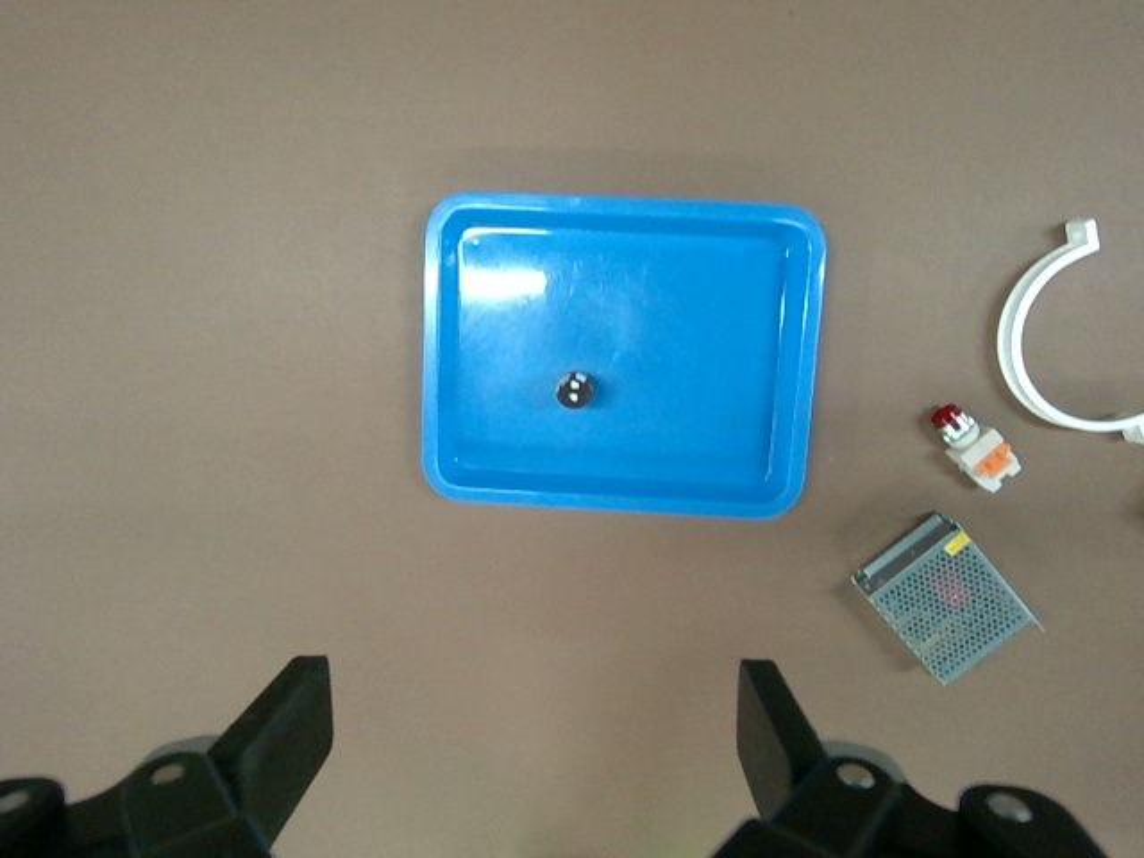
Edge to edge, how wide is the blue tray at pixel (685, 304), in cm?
33.3 centimeters
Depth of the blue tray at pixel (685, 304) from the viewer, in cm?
60.5 centimeters
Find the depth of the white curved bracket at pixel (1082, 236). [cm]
56.3 centimeters
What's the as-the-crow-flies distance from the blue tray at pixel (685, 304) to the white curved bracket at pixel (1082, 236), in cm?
32.6 centimeters
